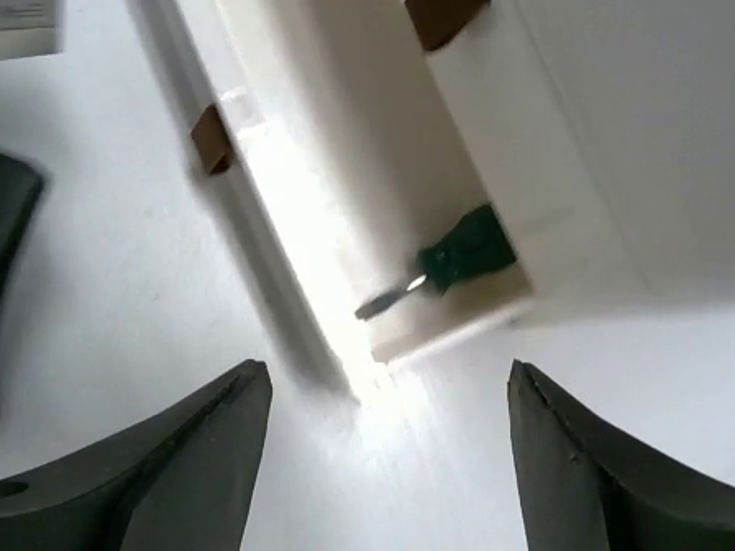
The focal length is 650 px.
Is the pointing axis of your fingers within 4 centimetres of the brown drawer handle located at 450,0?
Yep
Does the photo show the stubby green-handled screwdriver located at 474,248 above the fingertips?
Yep
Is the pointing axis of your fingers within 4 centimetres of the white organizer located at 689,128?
Nope
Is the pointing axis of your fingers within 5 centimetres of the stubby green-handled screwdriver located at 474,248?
Nope
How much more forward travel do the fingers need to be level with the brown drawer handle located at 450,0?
0.142 metres
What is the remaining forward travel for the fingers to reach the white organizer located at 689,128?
0.060 metres
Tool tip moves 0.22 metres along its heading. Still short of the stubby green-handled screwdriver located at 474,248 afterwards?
Nope
